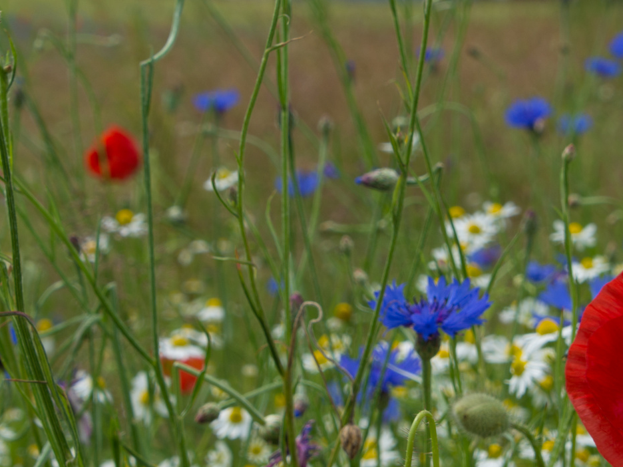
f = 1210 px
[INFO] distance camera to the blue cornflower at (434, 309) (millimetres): 343
